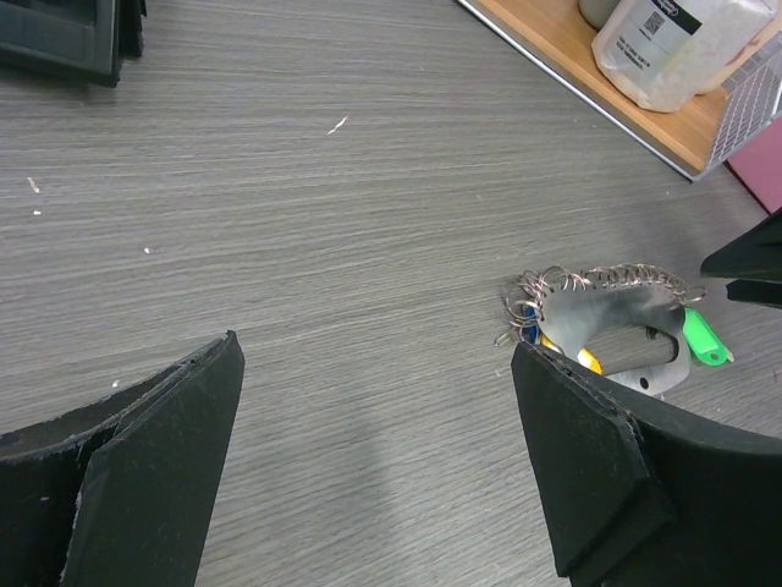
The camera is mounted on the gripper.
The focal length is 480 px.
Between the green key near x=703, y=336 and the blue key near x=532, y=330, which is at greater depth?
That's the green key.
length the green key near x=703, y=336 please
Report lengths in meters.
It's 0.039 meters long.
